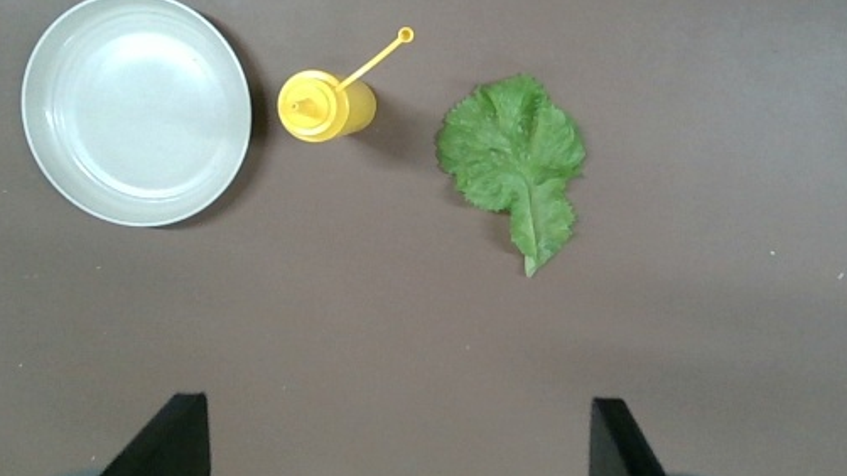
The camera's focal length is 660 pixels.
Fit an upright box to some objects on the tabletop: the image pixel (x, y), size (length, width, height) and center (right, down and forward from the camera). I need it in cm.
- yellow bottle: [314, 105]; [9.8, 4.8, 15.5]; [-4.1, -11.1, 48.3] cm
- green lettuce leaf: [507, 147]; [14.9, 10.7, 2.4]; [8.5, -6.1, 55.2] cm

